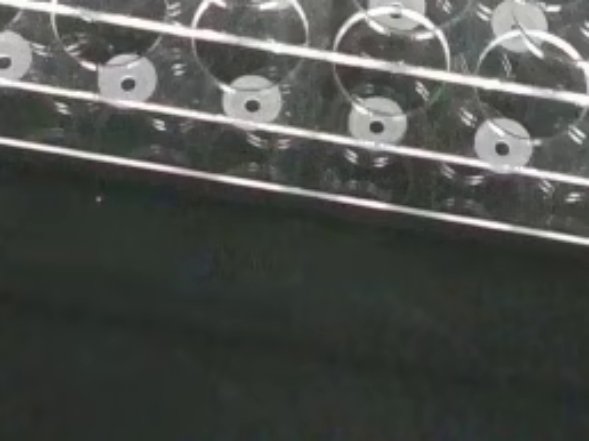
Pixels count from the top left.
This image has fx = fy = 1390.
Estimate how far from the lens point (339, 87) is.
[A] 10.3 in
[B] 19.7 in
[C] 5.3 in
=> [A] 10.3 in
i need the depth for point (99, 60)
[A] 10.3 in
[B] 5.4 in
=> [A] 10.3 in
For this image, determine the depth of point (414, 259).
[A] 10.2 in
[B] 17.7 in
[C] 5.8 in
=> [A] 10.2 in
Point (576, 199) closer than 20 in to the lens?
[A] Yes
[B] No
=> [A] Yes
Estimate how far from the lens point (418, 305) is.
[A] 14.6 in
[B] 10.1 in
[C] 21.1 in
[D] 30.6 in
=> [B] 10.1 in
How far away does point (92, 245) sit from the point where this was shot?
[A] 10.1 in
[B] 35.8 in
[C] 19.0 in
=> [A] 10.1 in
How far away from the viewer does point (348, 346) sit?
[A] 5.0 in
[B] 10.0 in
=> [B] 10.0 in
